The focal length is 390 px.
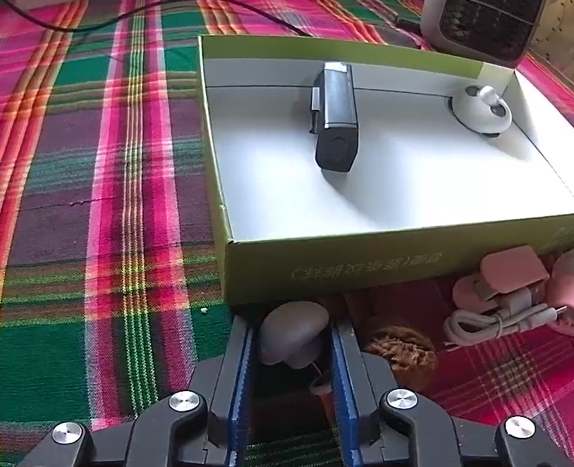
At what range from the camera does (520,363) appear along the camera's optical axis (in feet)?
0.445

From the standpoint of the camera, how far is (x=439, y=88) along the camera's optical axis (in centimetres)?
25.1

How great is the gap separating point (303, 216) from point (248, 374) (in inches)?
3.26

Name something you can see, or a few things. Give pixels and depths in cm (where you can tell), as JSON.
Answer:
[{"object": "white round knob", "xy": [480, 109], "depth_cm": 23.0}, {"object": "white cable", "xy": [531, 319]}, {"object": "walnut", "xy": [401, 350], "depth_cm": 11.0}]

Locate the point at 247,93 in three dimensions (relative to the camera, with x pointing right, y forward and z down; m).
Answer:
(-0.023, 0.216, -0.082)

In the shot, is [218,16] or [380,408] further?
[218,16]

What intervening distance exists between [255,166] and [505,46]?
297 mm

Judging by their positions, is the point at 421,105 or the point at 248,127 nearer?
the point at 248,127

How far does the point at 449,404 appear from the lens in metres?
0.122

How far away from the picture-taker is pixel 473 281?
148mm

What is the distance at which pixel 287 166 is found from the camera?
0.599 ft

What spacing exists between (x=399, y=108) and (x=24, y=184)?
0.221 metres

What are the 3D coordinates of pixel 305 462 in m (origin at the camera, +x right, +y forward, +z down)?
(0.005, 0.105, 0.071)

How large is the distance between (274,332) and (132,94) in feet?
0.554

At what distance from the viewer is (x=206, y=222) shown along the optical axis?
15.6cm

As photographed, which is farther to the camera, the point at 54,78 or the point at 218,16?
the point at 218,16

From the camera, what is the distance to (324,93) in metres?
0.183

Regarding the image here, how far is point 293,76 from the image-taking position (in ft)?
0.730
